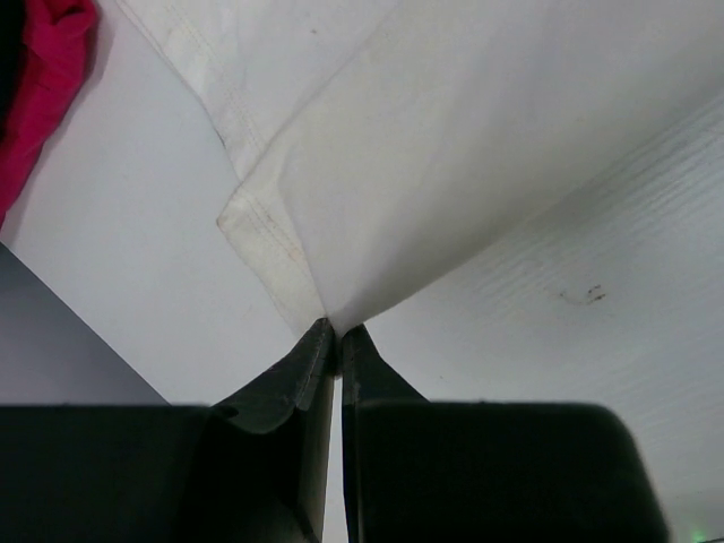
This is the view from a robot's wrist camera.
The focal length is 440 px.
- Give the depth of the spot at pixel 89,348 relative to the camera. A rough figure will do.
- About 35 cm.
